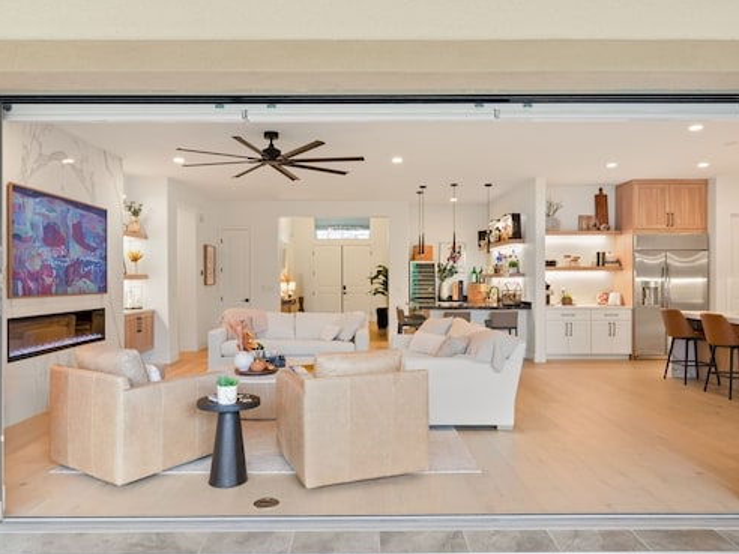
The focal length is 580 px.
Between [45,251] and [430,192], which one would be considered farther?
[430,192]

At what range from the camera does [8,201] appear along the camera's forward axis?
5.16 metres

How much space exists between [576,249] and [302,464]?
23.8 ft

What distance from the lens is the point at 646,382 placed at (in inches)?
278

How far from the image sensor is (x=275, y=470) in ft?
12.8

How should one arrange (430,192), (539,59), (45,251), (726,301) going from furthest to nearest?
(430,192) → (726,301) → (45,251) → (539,59)

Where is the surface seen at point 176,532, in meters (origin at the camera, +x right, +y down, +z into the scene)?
(-0.97, 1.28, 2.90)

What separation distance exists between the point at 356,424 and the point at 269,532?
0.89 m

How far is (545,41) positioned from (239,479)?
3.06 meters

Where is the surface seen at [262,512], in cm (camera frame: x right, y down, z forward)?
(-59, 131, 319)

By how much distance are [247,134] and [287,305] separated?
7591 mm

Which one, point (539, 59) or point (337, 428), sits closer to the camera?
point (539, 59)

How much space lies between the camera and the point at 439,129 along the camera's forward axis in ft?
19.6

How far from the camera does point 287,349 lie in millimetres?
7515

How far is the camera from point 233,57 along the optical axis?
2764mm

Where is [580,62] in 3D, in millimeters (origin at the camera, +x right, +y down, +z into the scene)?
(1018, -1035, 2760)

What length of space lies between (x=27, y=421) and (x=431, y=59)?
4.90m

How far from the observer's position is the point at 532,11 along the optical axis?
276cm

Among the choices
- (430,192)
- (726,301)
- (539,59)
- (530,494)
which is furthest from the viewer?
(430,192)

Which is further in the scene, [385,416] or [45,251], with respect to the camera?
[45,251]

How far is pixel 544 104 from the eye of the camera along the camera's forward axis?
3174mm

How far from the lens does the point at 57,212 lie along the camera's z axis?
19.4 feet

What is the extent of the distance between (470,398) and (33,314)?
4190 mm
